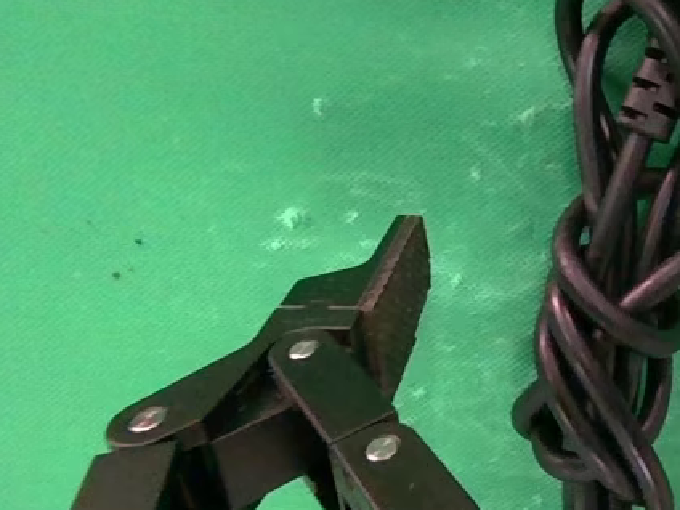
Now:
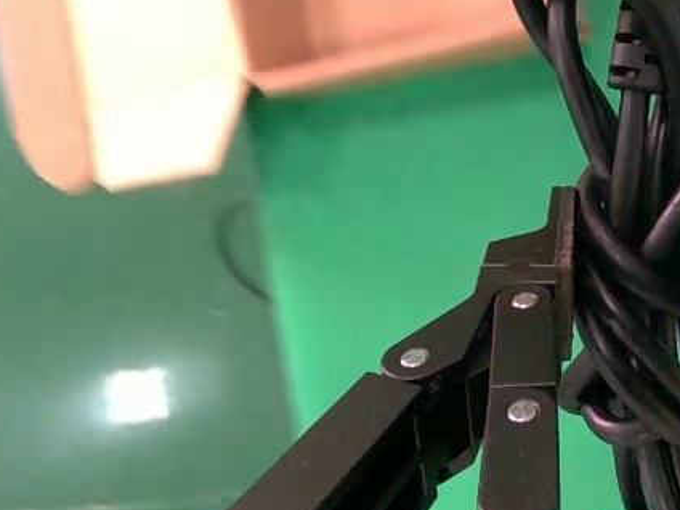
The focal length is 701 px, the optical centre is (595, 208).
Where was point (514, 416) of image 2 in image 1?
on the gripper
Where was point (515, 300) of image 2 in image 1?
on the gripper
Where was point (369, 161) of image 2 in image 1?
out of view
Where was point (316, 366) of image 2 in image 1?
out of view
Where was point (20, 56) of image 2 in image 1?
out of view
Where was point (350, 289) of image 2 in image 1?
out of view
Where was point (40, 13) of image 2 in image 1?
out of view
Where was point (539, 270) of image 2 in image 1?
on the gripper
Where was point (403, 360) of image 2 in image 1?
on the gripper
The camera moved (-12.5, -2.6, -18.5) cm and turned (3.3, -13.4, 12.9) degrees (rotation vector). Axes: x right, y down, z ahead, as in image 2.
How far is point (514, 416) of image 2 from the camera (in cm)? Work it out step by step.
In image 1: it moves with the camera, so can't triangulate
Depth ≈ 9.7 cm
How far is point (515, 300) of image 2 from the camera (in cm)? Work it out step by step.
In image 1: it moves with the camera, so can't triangulate
Depth ≈ 12.0 cm
